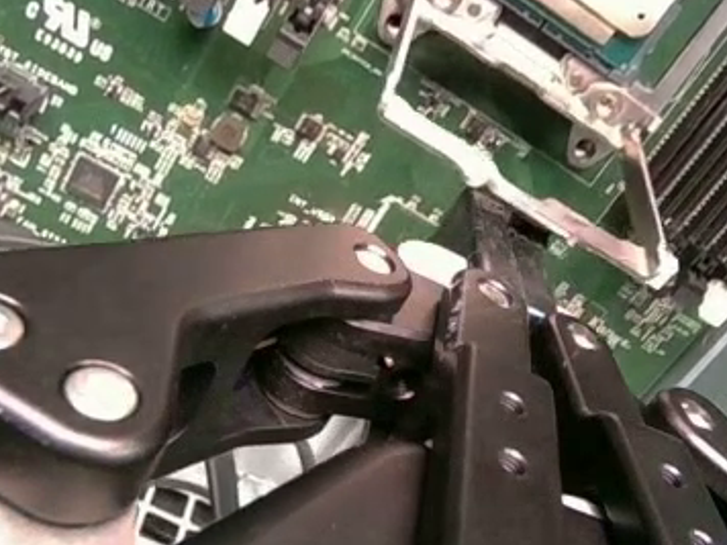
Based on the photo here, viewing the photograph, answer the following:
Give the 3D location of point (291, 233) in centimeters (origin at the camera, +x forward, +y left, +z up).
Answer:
(11.1, 1.0, 0.5)

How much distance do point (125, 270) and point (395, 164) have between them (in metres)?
0.125

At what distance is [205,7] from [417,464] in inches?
4.79

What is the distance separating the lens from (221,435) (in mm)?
105

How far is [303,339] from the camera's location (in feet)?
0.357

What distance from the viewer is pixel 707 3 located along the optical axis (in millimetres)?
184

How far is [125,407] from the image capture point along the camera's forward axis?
2.80 inches

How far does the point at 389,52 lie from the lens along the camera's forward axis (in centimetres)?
19.3

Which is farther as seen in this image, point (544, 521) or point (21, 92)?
point (21, 92)

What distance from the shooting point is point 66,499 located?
68mm

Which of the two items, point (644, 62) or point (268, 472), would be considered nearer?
point (644, 62)

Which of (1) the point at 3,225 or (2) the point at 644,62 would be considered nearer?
(2) the point at 644,62

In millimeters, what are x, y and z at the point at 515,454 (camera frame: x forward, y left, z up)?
(84, -16, -19)

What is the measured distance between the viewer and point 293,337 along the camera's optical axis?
0.109 m

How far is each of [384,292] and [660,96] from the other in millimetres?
118

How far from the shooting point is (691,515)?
0.086 m

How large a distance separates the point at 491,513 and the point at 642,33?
0.466 ft
